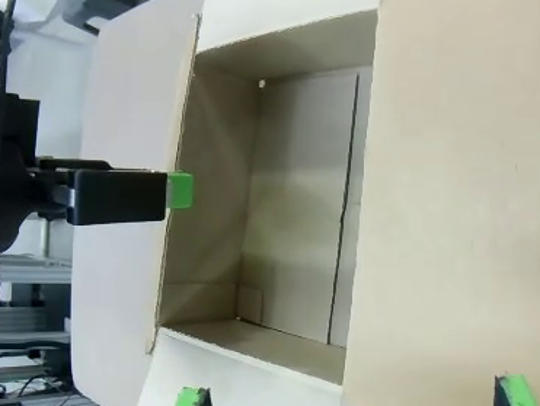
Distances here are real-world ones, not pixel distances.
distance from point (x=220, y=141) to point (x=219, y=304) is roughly 15.6 centimeters
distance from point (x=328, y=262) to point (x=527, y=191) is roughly 24.1 centimeters
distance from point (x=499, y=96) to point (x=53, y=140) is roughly 296.8 centimeters
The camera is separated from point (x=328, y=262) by 45.1 centimeters.
